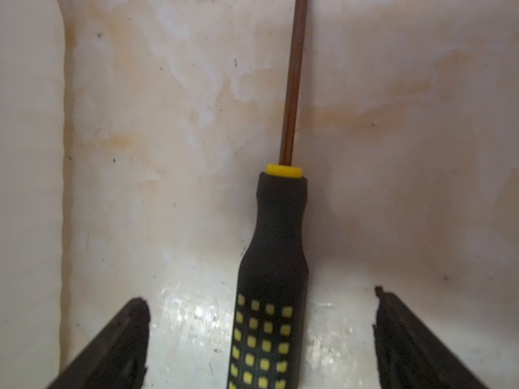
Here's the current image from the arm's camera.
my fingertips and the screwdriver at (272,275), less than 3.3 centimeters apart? Yes.
